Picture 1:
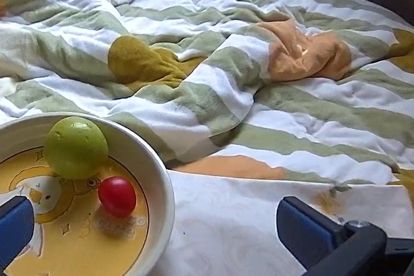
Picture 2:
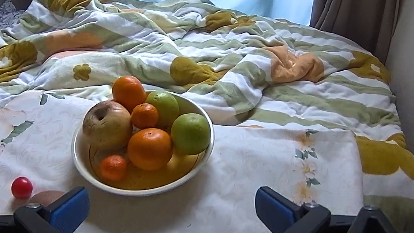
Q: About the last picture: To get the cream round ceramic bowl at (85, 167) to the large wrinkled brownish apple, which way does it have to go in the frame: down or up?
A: up
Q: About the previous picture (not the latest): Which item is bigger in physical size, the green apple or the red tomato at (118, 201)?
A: green apple
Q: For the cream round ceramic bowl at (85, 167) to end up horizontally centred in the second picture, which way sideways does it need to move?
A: right
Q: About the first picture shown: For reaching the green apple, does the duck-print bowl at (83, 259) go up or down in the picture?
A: up
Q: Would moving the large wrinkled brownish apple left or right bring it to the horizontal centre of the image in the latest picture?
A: right
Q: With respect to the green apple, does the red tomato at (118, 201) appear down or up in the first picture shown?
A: down
